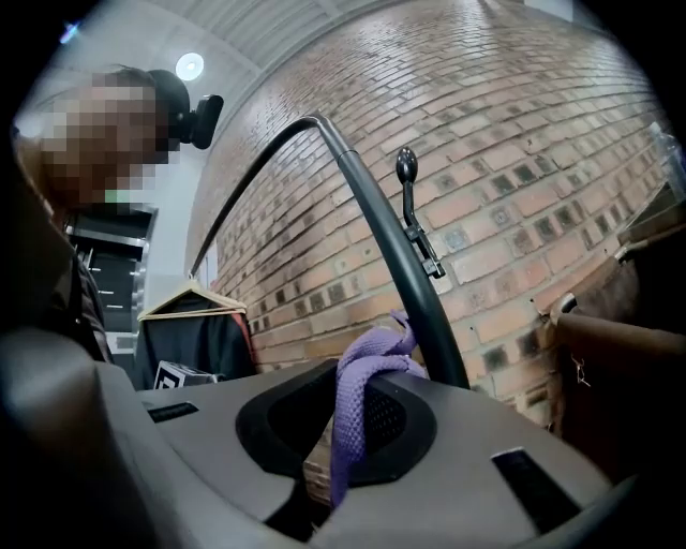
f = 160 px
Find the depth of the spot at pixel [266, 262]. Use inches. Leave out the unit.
23
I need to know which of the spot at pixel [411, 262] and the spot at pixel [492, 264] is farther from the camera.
spot at pixel [492, 264]
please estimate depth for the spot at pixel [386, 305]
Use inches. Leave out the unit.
13
